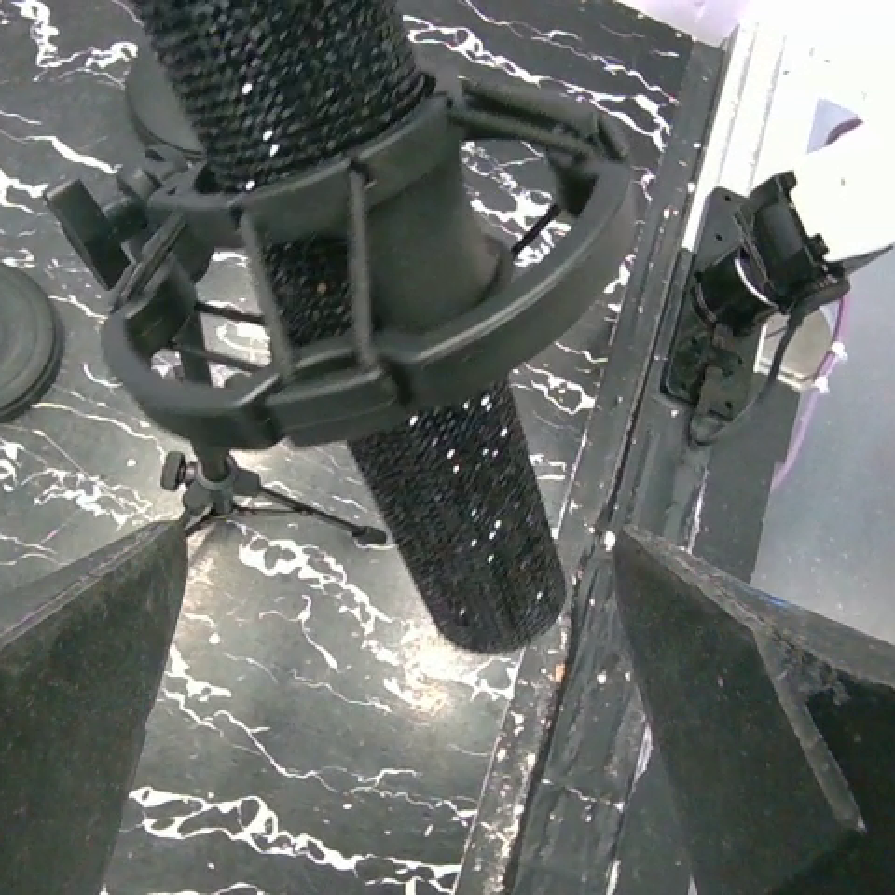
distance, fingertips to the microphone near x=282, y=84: 3.4 in
